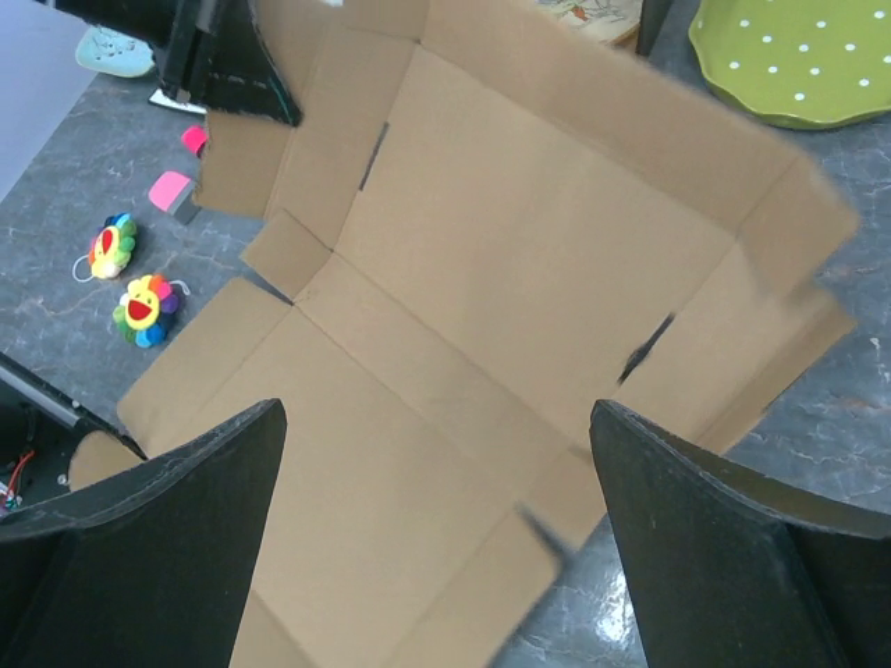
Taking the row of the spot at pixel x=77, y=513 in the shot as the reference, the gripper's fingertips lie above it.
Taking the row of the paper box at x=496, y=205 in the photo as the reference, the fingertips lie below it.
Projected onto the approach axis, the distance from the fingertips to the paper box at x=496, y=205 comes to 25.1 centimeters.
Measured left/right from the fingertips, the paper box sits 4.3 centimeters right.
